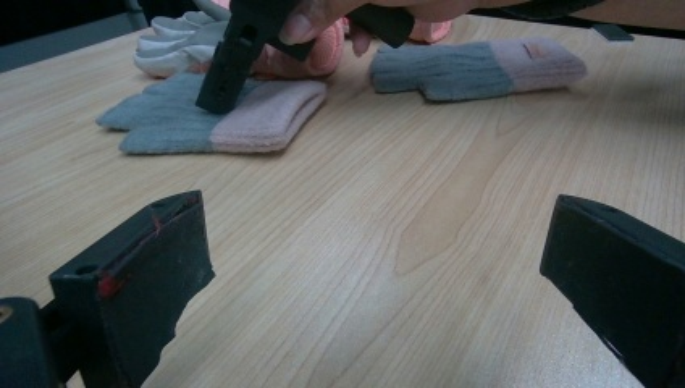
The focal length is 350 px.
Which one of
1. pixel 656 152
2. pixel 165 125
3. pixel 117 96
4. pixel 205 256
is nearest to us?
pixel 205 256

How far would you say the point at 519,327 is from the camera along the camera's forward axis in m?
0.13

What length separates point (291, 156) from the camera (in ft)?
0.72

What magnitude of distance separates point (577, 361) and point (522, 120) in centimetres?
16.3

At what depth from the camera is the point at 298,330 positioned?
13.1cm

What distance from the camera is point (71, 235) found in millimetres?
178

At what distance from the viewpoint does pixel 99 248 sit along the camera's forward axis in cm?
6.4

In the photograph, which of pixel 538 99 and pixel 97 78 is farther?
pixel 97 78

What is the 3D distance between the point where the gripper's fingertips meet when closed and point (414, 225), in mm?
62

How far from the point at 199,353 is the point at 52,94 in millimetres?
323

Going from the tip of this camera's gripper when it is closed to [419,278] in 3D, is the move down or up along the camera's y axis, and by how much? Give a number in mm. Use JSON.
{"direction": "down", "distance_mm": 29}

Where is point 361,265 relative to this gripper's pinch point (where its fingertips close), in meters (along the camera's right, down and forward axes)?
(-0.002, 0.025, 0.040)

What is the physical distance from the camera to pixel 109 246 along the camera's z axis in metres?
0.06

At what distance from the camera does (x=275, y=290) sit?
0.478 ft

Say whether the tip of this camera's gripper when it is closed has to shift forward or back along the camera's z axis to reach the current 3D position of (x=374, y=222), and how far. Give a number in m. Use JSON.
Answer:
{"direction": "forward", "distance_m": 0.059}

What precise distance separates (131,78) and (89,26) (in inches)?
51.76

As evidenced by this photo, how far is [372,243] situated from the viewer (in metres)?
0.16

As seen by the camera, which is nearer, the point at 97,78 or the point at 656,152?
the point at 656,152

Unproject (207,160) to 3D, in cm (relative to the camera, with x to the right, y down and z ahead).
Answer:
(-8.4, -2.1, 22.1)

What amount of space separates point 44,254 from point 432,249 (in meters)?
0.19

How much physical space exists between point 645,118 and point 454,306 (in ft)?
0.66

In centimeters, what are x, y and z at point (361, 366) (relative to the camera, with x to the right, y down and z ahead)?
(0.7, 5.9, 12.0)

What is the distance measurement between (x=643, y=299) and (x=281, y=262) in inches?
4.87

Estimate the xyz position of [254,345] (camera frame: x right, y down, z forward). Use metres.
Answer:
(-0.032, 0.056, 0.128)

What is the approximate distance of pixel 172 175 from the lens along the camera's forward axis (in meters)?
0.21

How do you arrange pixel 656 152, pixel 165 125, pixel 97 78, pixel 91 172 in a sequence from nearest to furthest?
pixel 656 152 → pixel 91 172 → pixel 165 125 → pixel 97 78

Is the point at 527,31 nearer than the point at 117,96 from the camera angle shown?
No
